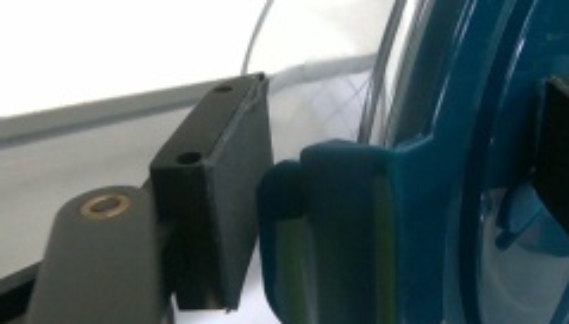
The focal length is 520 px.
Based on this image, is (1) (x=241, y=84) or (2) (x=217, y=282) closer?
(2) (x=217, y=282)

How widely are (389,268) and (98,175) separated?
0.928 feet

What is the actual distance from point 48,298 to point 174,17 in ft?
1.272

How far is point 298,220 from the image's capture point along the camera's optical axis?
0.321 feet

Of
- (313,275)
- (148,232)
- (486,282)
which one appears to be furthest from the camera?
(486,282)

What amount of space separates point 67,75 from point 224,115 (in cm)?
29.4

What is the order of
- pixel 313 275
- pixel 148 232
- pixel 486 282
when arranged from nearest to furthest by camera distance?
pixel 148 232, pixel 313 275, pixel 486 282

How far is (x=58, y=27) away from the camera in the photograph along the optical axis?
0.368 m

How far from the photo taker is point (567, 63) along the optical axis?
12.2cm

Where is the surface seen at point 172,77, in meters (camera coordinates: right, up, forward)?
(-0.080, 0.063, 0.396)

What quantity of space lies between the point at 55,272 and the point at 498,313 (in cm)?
10.4

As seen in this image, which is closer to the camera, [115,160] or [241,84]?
[241,84]

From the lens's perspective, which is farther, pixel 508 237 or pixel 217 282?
pixel 508 237

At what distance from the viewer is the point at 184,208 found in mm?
82

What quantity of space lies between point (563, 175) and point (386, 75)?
0.139 feet

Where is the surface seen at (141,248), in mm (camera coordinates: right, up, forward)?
(-17, -11, 70)

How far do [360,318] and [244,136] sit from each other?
0.037 meters

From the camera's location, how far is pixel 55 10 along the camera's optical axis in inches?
14.67

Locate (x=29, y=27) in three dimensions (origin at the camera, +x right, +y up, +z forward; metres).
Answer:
(-0.161, 0.087, 0.358)

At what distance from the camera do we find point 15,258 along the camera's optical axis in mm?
293

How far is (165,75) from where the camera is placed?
0.393 meters

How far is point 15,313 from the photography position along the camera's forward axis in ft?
0.255

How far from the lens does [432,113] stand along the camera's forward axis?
0.266ft
